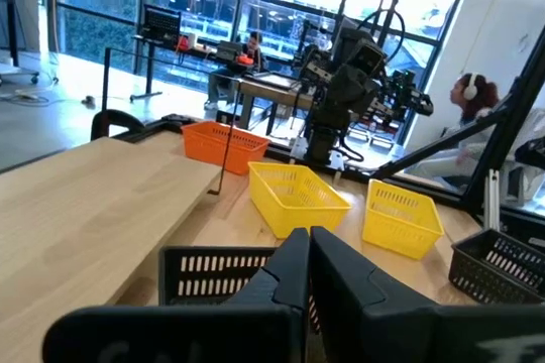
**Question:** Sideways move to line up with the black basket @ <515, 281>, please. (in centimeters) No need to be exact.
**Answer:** right: 28

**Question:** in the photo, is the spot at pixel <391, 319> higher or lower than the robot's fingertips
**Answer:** lower

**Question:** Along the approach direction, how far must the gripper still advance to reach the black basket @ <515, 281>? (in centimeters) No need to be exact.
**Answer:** 24

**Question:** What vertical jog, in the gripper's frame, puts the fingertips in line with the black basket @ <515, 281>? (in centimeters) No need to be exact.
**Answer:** down: 19

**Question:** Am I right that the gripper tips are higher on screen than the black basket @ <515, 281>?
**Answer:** yes

